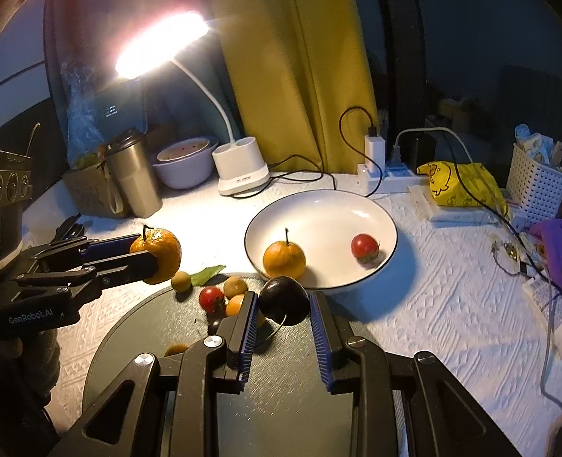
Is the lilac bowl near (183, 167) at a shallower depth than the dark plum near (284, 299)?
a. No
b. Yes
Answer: a.
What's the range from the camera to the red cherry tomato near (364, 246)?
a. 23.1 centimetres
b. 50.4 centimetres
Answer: a.
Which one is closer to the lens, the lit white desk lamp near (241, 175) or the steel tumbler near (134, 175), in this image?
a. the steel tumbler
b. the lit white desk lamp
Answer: a.
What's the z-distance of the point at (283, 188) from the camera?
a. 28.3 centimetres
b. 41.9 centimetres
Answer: b.
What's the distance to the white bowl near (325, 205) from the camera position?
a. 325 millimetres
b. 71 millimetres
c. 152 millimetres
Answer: a.
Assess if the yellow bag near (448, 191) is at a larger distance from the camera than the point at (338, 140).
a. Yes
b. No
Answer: b.
